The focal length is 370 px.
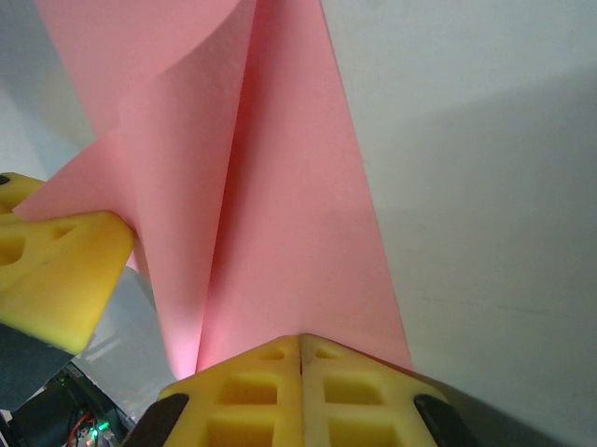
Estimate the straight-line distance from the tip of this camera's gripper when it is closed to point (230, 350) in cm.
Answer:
3.8

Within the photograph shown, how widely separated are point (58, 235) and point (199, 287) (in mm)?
42

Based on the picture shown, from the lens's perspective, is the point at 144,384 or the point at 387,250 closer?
the point at 387,250

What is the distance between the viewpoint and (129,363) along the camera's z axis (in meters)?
0.24

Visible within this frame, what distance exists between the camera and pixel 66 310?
10.0 centimetres

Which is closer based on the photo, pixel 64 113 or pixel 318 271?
pixel 318 271

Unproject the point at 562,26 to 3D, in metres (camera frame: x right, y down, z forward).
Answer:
(0.028, -0.021, 0.039)

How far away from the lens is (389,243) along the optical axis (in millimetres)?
64

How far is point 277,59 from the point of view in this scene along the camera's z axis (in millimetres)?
64

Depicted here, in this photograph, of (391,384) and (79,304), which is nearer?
(391,384)

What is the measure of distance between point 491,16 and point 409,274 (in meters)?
0.04

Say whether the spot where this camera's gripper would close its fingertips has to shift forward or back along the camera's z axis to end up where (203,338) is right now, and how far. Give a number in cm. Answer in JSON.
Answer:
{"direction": "forward", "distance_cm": 4.0}

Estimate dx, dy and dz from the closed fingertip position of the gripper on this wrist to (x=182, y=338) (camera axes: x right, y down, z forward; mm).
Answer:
(-39, 5, 27)

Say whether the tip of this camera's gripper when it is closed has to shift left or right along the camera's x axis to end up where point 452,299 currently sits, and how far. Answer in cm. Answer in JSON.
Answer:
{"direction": "right", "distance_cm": 2.4}

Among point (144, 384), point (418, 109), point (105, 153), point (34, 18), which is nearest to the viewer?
point (418, 109)

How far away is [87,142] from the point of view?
13.7 cm

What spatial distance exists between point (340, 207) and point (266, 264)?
0.097 feet

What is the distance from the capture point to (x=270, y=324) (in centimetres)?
10.0

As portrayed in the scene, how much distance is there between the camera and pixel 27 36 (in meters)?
0.14

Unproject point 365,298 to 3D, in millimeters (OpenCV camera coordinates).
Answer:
(14, 15, 73)

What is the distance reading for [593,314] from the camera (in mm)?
47

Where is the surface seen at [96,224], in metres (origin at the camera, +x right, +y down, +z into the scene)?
(-0.057, 0.000, 0.104)

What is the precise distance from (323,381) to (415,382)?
0.02m

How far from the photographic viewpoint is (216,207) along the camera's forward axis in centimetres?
8.7

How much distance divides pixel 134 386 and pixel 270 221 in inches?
9.01

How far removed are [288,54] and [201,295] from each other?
74 mm

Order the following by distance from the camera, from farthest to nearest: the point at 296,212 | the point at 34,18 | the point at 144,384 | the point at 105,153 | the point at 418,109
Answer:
the point at 144,384 → the point at 34,18 → the point at 105,153 → the point at 296,212 → the point at 418,109
